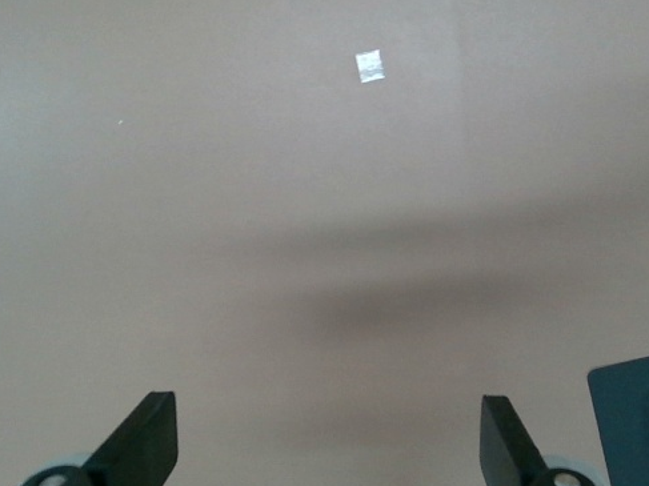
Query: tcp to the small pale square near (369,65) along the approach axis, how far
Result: About 38.9 centimetres.
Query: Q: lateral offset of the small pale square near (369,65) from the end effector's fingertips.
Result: From here, 1.7 centimetres to the right.
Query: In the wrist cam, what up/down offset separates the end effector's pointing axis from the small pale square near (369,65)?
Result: Around 17.9 centimetres up, I think.
